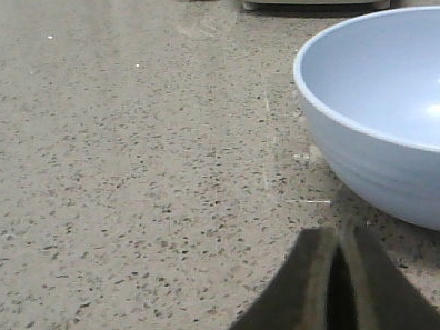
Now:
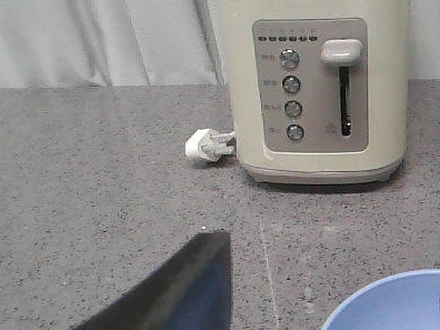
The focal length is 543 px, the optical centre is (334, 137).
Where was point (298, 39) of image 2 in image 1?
out of view
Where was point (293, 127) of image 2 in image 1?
out of view
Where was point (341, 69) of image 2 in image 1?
out of view
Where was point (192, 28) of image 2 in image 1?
out of view
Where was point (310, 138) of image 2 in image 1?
out of view
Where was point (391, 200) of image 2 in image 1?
hidden
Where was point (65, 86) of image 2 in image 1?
out of view
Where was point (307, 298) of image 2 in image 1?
hidden
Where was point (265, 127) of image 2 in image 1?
out of view
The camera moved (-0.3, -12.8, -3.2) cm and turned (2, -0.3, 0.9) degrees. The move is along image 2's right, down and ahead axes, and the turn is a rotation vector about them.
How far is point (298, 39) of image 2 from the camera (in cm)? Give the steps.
In image 1: out of view, so can't triangulate
Estimated depth: about 39.4 cm
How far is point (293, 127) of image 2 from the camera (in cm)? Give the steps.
In image 1: out of view, so can't triangulate
Estimated depth: about 43.0 cm
